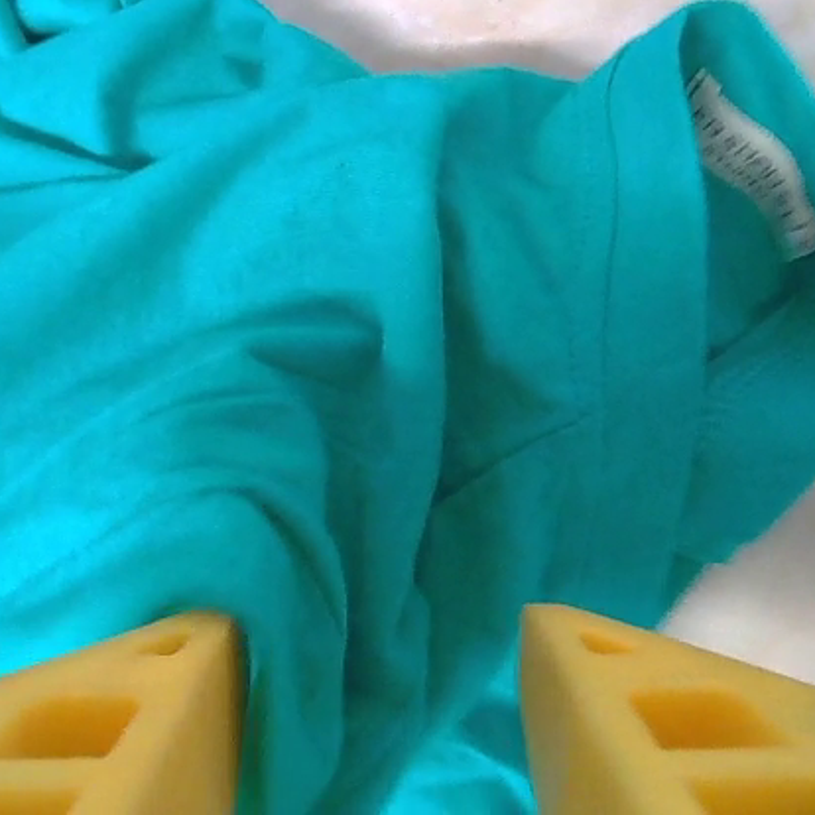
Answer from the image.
**In the frame, are the jaws right or left of the white neck tag?**
left

**If the robot picked up the t-shirt at pixel (243, 304), which horizontal direction would it need to carry it to reach the white neck tag?**
right

**To be placed on the white neck tag, does the t-shirt at pixel (243, 304) have to go down or up in the frame?**
up

